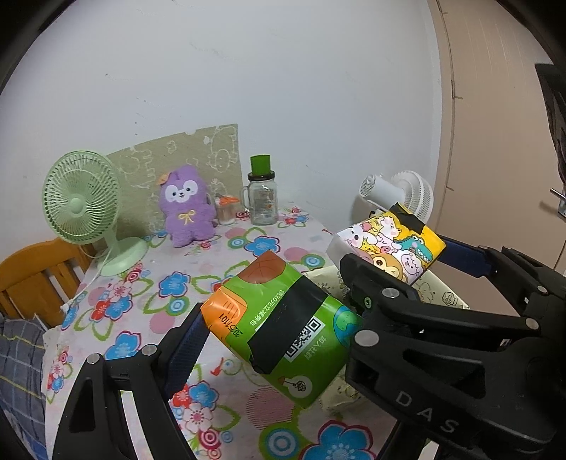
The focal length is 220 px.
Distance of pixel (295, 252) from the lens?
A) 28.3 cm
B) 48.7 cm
B)
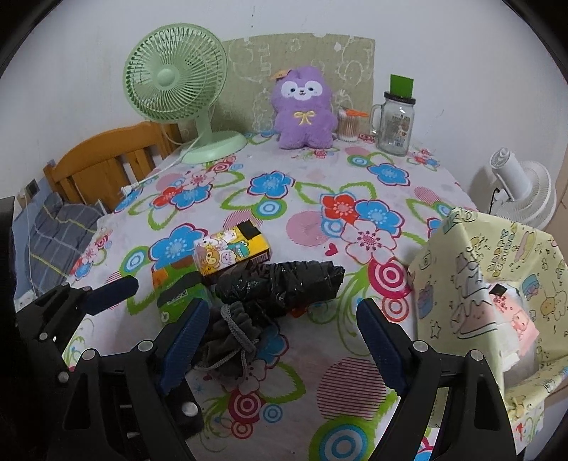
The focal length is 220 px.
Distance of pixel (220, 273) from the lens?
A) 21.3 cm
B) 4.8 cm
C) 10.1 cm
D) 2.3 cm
A)
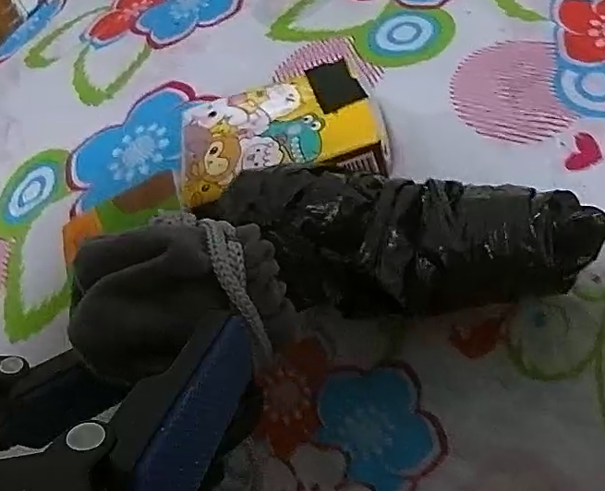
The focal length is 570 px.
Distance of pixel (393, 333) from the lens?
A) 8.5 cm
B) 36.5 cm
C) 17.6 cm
C)
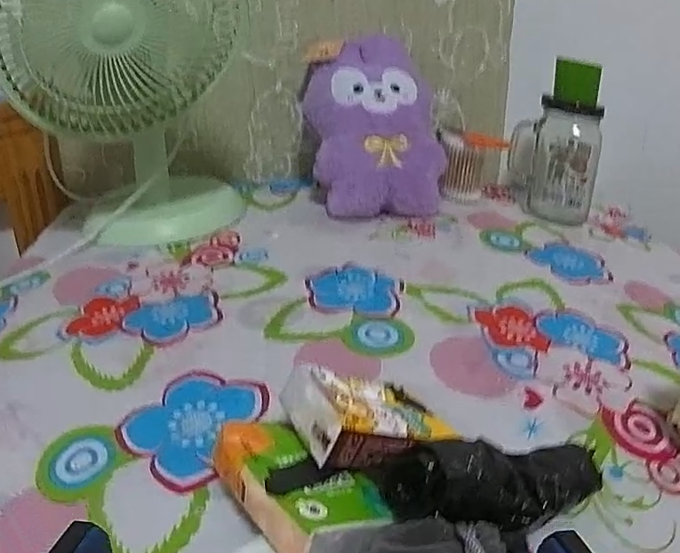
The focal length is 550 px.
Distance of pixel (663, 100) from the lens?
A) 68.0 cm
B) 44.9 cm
A)
